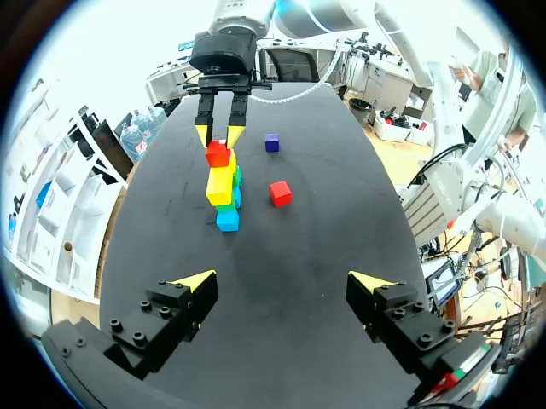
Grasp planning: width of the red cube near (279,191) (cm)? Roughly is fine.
~4 cm
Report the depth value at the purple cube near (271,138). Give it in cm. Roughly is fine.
~39 cm
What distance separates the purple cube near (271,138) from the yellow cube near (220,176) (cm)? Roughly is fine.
~19 cm
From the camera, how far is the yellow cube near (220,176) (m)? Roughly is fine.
~0.25 m
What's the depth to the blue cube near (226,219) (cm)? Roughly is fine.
~28 cm
